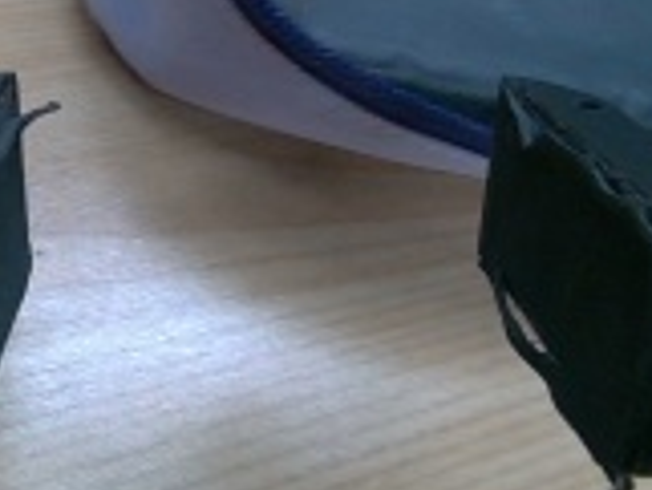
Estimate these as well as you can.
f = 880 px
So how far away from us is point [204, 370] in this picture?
Looks like 0.138 m.
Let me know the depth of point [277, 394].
Around 0.141 m.
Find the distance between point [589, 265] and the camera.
I'd say 0.091 m.
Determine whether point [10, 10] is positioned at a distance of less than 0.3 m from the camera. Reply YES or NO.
YES
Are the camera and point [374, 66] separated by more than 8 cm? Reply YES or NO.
YES
